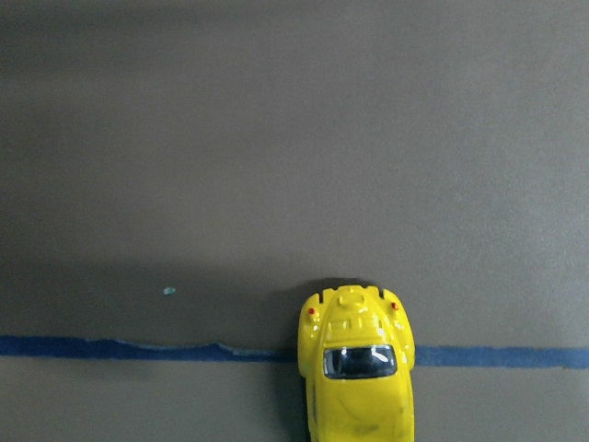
The z-distance from the camera to pixel <152, 398> is 195 mm.
By my estimate, pixel <185, 368> is 193 mm from the camera.
The distance from the camera to pixel <74, 276> comes out to 187 mm.
